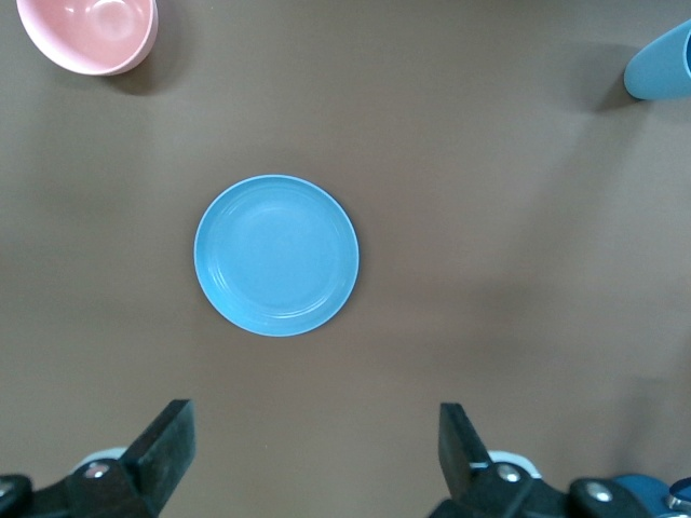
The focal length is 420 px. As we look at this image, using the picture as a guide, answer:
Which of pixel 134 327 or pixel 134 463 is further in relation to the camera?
pixel 134 327

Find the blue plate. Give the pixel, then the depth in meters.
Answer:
(276, 255), 0.527 meters

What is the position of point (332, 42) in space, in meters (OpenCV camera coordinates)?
(-0.019, -0.254, 0.484)

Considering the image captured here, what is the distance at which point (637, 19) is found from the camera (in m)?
0.484

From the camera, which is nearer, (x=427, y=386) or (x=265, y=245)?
(x=265, y=245)

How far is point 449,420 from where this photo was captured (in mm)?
134

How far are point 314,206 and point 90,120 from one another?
287mm

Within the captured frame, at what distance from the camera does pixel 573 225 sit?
1.731ft

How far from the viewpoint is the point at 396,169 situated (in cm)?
51.2

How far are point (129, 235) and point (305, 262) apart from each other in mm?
224

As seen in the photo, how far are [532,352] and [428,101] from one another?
1.159 feet

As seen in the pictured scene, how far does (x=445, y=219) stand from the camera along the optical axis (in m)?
0.524

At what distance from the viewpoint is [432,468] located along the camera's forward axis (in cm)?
58.9

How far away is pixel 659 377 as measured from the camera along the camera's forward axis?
1.863 feet

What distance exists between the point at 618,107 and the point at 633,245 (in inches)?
6.86

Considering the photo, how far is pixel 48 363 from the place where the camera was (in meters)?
0.551

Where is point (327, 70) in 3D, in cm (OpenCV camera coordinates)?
(-2.4, -22.4, 49.0)

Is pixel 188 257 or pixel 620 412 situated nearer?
pixel 188 257
